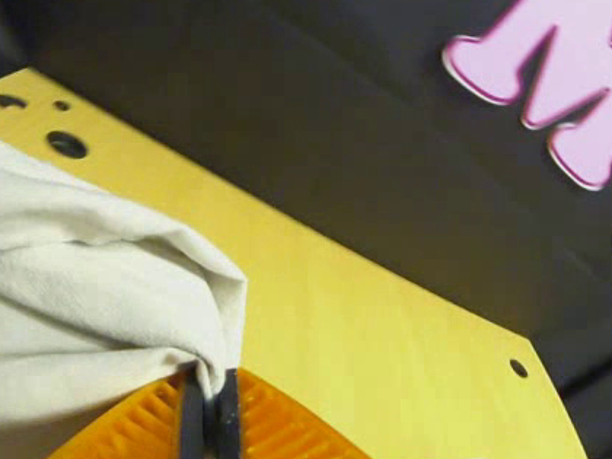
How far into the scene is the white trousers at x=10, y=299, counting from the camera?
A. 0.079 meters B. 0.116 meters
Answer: B. 0.116 meters
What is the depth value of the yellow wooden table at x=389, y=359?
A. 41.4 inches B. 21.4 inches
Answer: B. 21.4 inches
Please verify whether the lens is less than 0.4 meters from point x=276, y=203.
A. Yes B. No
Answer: B. No
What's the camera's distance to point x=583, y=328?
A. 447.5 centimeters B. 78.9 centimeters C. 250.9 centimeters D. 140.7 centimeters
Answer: B. 78.9 centimeters
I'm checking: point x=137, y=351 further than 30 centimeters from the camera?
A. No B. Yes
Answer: A. No
